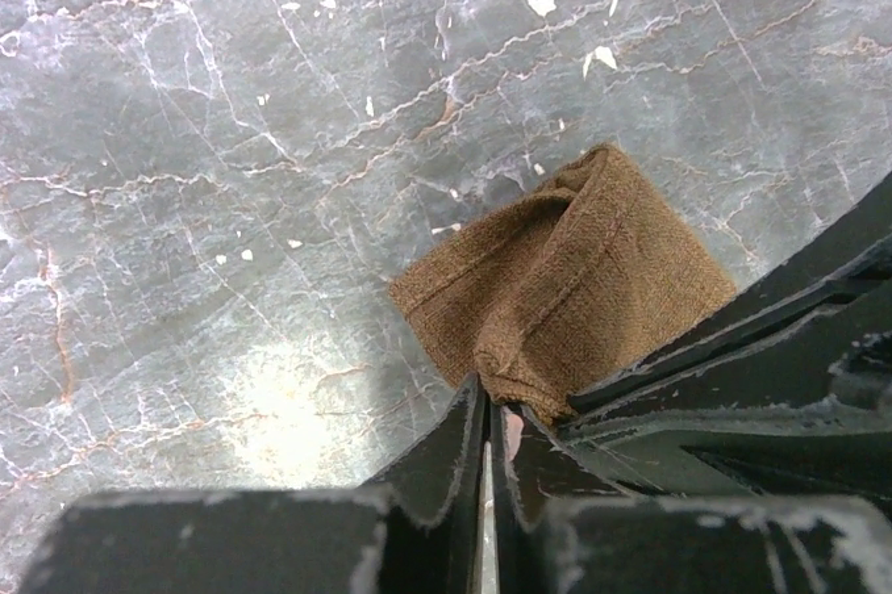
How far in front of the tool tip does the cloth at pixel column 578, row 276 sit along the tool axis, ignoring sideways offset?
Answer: 2.6 cm
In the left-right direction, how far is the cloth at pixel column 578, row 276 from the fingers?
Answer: Right 2.4 cm
